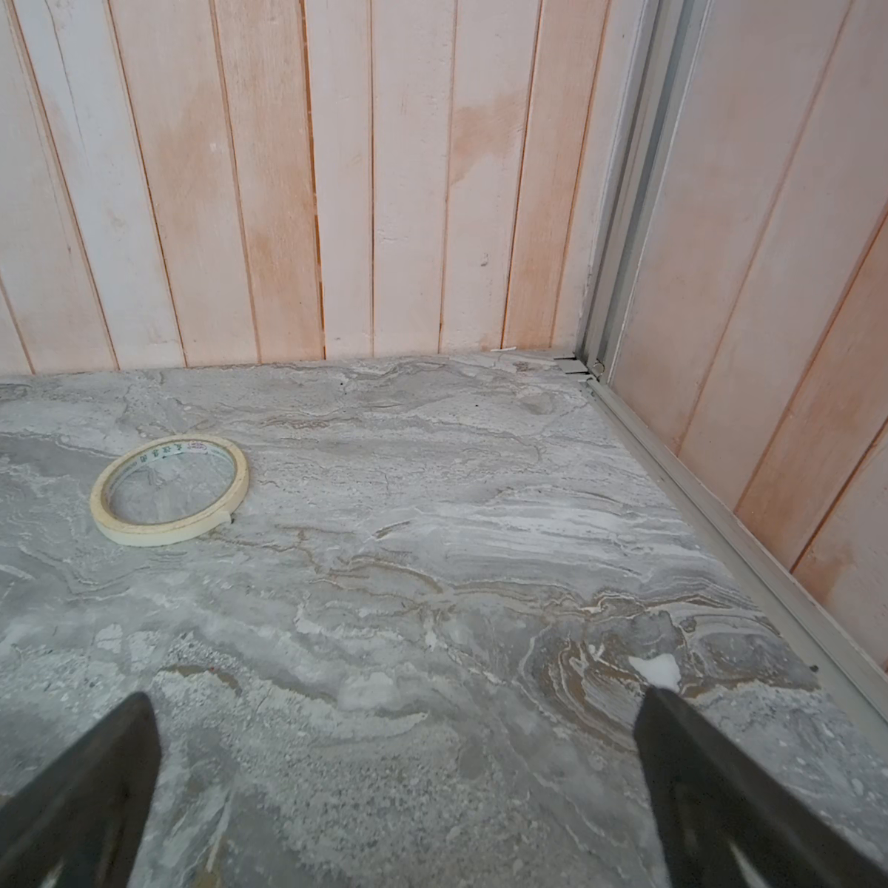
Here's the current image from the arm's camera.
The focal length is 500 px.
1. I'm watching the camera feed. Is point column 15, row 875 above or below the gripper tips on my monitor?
below
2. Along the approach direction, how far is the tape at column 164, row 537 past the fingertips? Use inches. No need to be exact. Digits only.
6
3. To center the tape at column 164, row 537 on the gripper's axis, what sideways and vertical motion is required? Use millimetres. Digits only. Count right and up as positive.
(-137, -84)
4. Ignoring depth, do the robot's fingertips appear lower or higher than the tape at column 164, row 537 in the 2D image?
lower
